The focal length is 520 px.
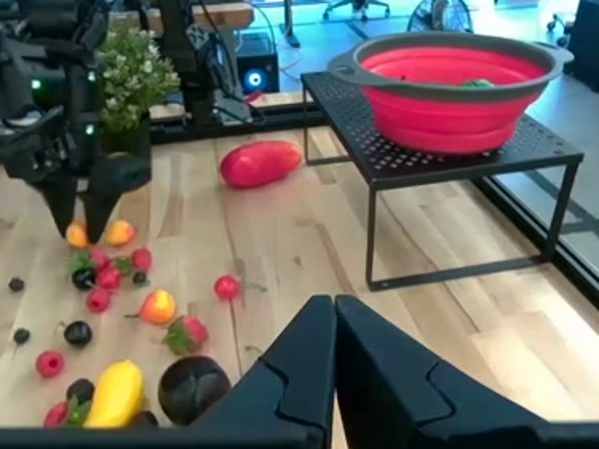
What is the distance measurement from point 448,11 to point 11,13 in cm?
388.3

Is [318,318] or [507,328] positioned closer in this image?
[318,318]

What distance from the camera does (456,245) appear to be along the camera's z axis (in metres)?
0.612

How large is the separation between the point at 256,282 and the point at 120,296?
14.6 centimetres

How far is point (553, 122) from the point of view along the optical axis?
2912 millimetres

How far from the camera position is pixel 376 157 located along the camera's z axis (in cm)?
50.7

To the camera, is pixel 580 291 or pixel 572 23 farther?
pixel 572 23

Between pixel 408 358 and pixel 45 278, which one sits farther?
pixel 45 278

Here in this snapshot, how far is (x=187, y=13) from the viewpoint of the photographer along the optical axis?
0.760 metres

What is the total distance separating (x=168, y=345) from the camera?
0.487 meters

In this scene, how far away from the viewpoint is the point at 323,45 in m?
3.894

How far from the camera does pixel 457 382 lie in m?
0.068

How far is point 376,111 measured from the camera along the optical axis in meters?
0.509

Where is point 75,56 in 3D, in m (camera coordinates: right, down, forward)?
(-0.233, -0.175, 0.540)

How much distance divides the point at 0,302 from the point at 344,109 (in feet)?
1.427

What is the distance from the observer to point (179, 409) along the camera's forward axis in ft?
1.271

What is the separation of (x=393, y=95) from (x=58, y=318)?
39.4 cm

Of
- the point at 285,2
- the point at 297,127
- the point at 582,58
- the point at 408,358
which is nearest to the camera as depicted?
the point at 408,358

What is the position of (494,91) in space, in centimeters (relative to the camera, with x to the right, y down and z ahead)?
(15.7, -10.7, 42.4)

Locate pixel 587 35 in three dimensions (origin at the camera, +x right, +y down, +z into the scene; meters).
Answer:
(1.755, -1.150, 3.203)

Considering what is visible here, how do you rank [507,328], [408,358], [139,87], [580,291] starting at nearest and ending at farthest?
1. [408,358]
2. [507,328]
3. [580,291]
4. [139,87]

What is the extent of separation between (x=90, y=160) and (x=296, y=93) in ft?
1.751

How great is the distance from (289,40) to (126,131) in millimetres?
3541
